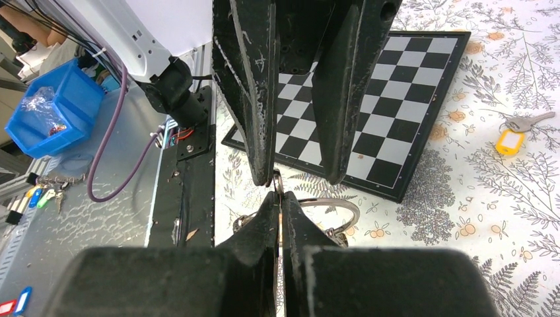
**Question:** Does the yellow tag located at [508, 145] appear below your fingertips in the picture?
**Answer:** No.

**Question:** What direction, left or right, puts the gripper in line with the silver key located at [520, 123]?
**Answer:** Easy: right.

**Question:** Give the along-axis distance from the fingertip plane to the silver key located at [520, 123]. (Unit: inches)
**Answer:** It's 7.3 in.

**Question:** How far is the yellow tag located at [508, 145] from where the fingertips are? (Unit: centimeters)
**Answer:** The gap is 34.1 cm.

